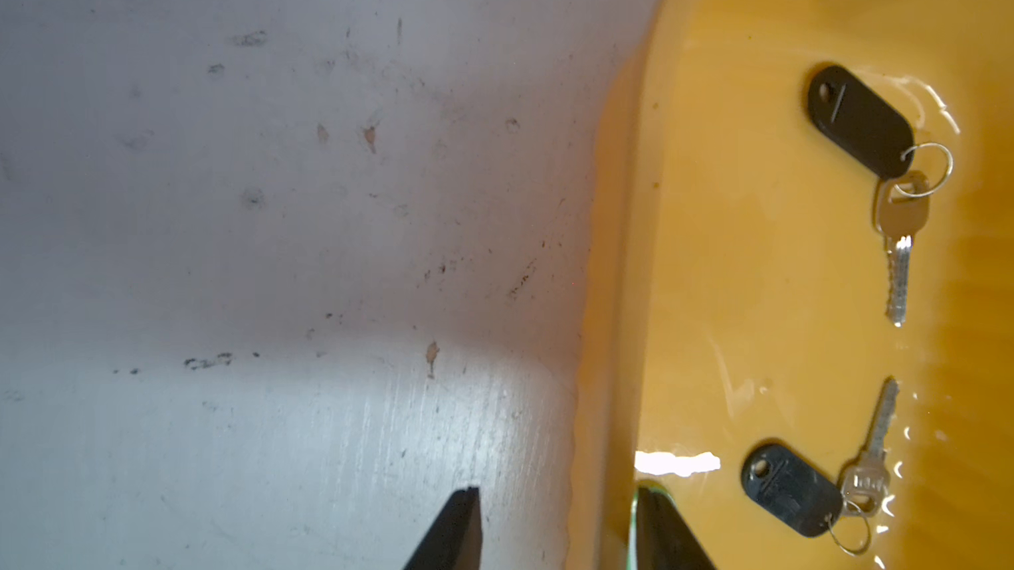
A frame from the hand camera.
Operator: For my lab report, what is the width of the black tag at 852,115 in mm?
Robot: 19 mm.
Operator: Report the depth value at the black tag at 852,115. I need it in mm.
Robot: 144 mm.
